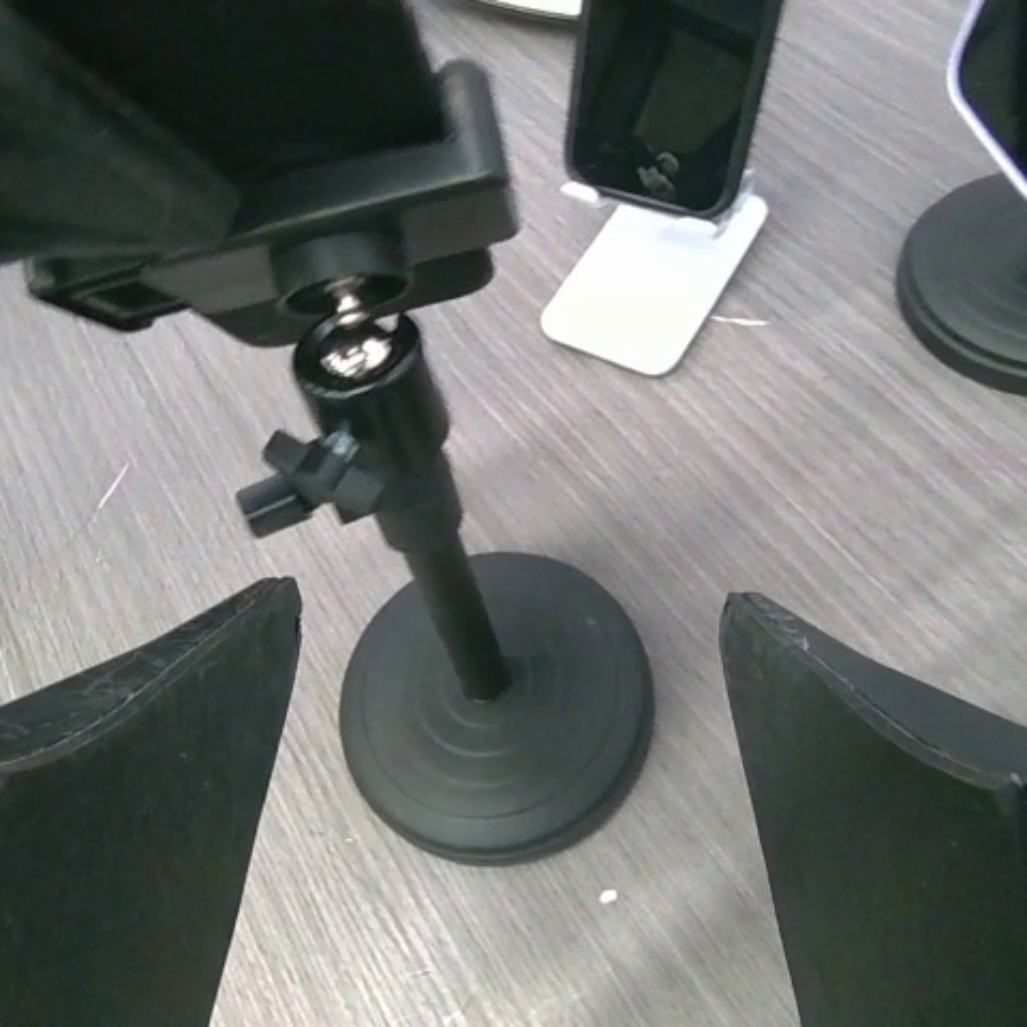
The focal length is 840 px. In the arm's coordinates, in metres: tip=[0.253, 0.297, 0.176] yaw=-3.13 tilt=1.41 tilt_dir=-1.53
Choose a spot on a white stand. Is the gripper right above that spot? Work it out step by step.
White stand: pixel (634, 304)
Going straight down, the gripper lands at: (583, 793)
Offset right in the picture ≈ 0.029 m
Offset up in the picture ≈ 0.209 m
Picture right, in the arm's axes = (cos(yaw), sin(yaw)) = (cos(-3.13), sin(-3.13)) = (-1.000, -0.012)
Picture up, in the arm's axes = (-sin(yaw), cos(yaw)) = (0.012, -1.000)
Move = offset right × picture right + offset up × picture up = 0.029 × (-1.000, -0.012) + 0.209 × (0.012, -1.000) = (-0.026, -0.209) m
New position = tip + move = (0.253, 0.297) + (-0.026, -0.209) = (0.227, 0.088) m
Distance to move = √((-0.026)² + (-0.209)²) = 0.211 m
Lined up (within 0.02 m)? 0.211 ≥ 0.02, so no
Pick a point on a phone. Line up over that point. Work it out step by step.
Phone: pixel (668, 90)
Going straight down, the gripper lands at: (583, 793)
Offset right in the picture ≈ 0.048 m
Offset up in the picture ≈ 0.232 m
Picture right, in the arm's axes = (cos(yaw), sin(yaw)) = (cos(-3.13), sin(-3.13)) = (-1.000, -0.012)
Picture up, in the arm's axes = (-sin(yaw), cos(yaw)) = (0.012, -1.000)
Move = offset right × picture right + offset up × picture up = 0.048 × (-1.000, -0.012) + 0.232 × (0.012, -1.000) = (-0.045, -0.233) m
New position = tip + move = (0.253, 0.297) + (-0.045, -0.233) = (0.208, 0.064) m
Distance to move = √((-0.045)² + (-0.233)²) = 0.237 m
Lined up before moving (within 0.02 m)? 0.237 ≥ 0.02, so no
